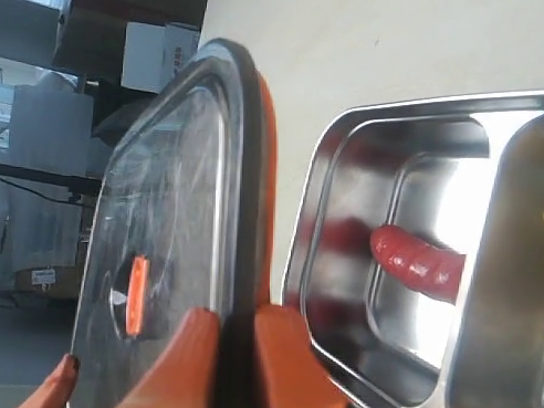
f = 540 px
Report the depth value at the spot at (341, 79). [cm] 46.5 cm
Roughly how far is the white box seen at (156, 53) from the spot at (441, 118) in the actual scene, in cm? 135.7 cm
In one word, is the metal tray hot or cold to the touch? Unknown
Looking at this photo, what's the depth of the white box seen at (156, 53), in cm? 151.5 cm
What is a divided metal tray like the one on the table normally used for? It is normally used for holding and serving food in separate sections.
I need the actual distance from the spot at (341, 79) to the spot at (52, 181), not the on-screen one. [cm] 112.7 cm
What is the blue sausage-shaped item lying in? It's red, not blue, and it's in a metal tray.
